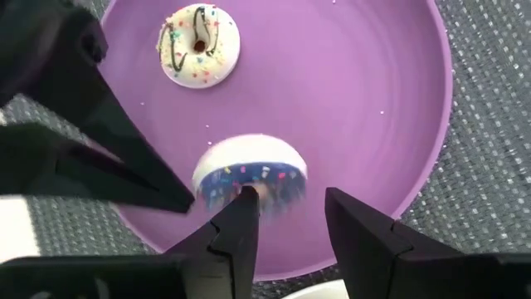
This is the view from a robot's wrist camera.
Which direction, right or left, gets the purple plate at pixel x=336, y=86 over to the cream donut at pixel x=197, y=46?
left
Picture the gripper moving 0.95 inches forward the way it points: would its fingertips end up past the purple plate at pixel x=336, y=86?
no
